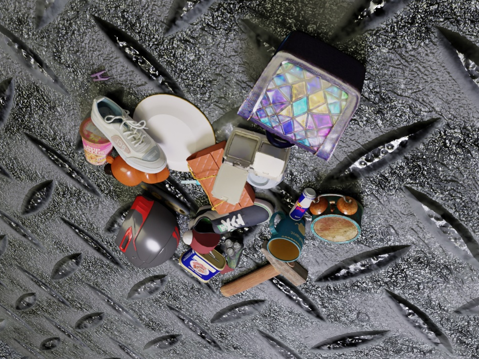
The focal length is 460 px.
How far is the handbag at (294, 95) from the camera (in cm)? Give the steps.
Edges: (331, 45), (280, 138)
True size ≈ 20.9 cm
Apparent size = sqrt((331 - 280)^2 + (138 - 45)^2) = 106 px
Depth = focal length * true size / apparent size = 460 * 20.9 / 106 = 90.7 cm
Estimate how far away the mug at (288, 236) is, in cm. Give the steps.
Edges: (283, 212), (283, 261)
True size ≈ 12.5 cm
Apparent size = 261 - 212 = 49 px
Depth = focal length * true size / apparent size = 460 * 12.5 / 49 = 117.3 cm
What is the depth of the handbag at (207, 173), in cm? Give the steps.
Edges: (203, 148), (238, 210)
True size ≈ 17.6 cm
Apparent size = sqrt((238 - 203)^2 + (210 - 148)^2) = 71 px
Depth = focal length * true size / apparent size = 460 * 17.6 / 71 = 114.0 cm
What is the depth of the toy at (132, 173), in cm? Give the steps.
Edges: (104, 165), (165, 180)
True size ≈ 16.5 cm
Apparent size = sqrt((165 - 104)^2 + (180 - 165)^2) = 63 px
Depth = focal length * true size / apparent size = 460 * 16.5 / 63 = 120.5 cm
